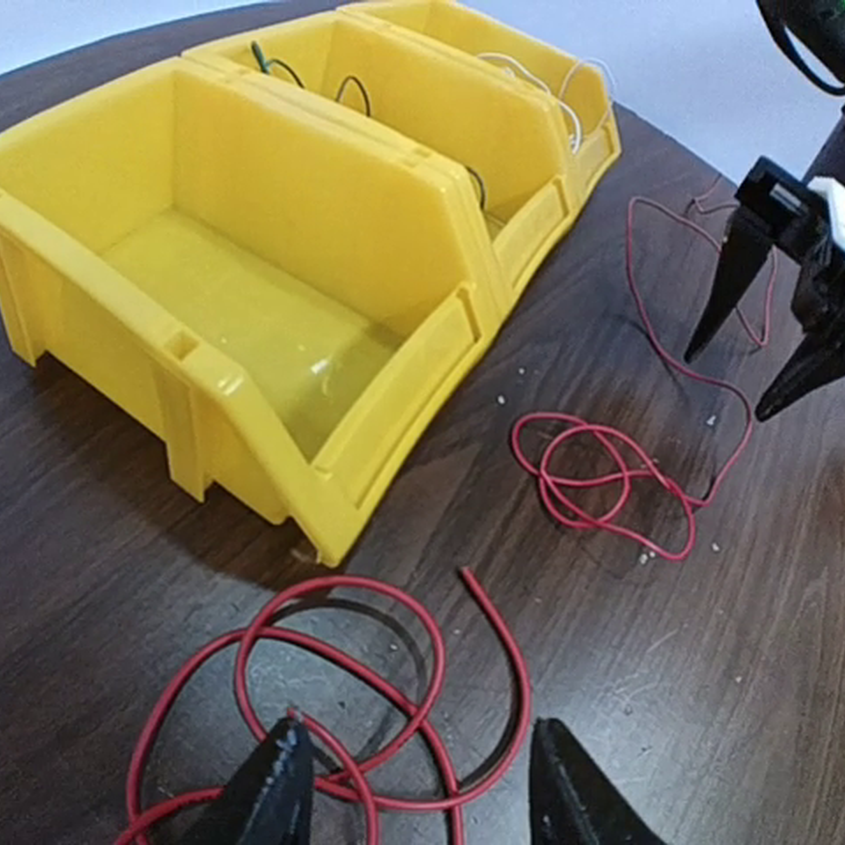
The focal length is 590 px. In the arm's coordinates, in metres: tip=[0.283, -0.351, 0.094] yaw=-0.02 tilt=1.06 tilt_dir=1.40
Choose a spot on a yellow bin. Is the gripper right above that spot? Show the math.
Yellow bin: pixel (277, 268)
Where the gripper would land: (356, 769)
Offset right in the picture ≈ -0.049 m
Offset up in the picture ≈ 0.199 m
Picture right, in the arm's axes = (cos(yaw), sin(yaw)) = (cos(-0.02), sin(-0.02)) = (1.000, -0.020)
Picture up, in the arm's axes = (-sin(yaw), cos(yaw)) = (0.020, 1.000)
Move = offset right * picture right + offset up * picture up = -0.049 * (1.000, -0.020) + 0.199 * (0.020, 1.000) = (-0.045, 0.200) m
New position = tip + move = (0.283, -0.351) + (-0.045, 0.200) = (0.238, -0.151) m
Distance to move = sqrt((-0.045)^2 + 0.200^2) = 0.205 m
Lined up (within 0.02 m)? 0.205 >= 0.02, so no
